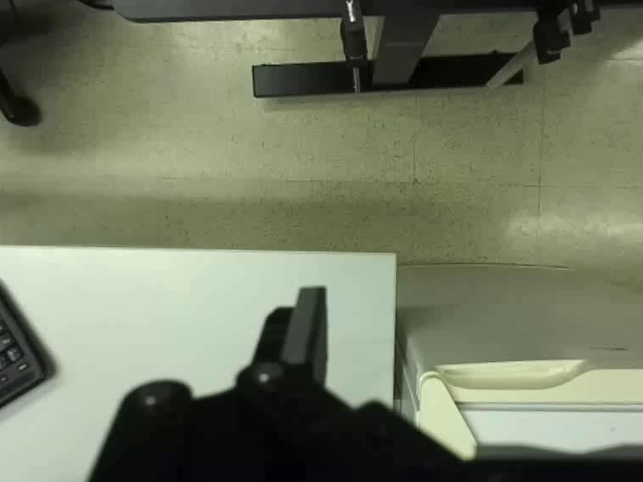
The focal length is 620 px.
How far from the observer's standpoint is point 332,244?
5.265 feet

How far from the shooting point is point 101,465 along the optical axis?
96 mm

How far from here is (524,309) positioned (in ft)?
3.201

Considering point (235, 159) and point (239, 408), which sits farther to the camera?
point (235, 159)

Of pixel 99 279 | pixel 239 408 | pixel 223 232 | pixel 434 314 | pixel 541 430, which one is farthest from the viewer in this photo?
pixel 223 232

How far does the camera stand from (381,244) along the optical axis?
1.588 m

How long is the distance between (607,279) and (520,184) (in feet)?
1.072

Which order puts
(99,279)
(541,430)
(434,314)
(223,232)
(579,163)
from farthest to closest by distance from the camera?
(223,232) > (579,163) > (434,314) > (99,279) > (541,430)

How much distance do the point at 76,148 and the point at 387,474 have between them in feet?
5.620

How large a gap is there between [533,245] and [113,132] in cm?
110.8

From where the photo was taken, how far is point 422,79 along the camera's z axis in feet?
4.862

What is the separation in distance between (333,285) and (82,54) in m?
1.126

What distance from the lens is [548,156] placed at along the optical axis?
1.518 metres

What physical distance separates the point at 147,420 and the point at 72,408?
0.876m

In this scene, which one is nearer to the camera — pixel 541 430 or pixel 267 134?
pixel 541 430

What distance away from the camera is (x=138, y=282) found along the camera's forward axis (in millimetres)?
872

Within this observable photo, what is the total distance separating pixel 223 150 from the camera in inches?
63.68

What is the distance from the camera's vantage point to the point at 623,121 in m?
1.489

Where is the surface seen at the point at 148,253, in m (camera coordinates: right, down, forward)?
(-0.232, 0.017, 0.866)

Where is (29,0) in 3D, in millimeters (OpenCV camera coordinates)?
(-723, -600, 1626)

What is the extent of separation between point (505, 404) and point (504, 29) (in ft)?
3.696

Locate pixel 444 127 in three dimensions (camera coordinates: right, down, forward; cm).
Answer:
(31.1, -28.7, 154.5)

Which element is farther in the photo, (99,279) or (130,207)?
(130,207)
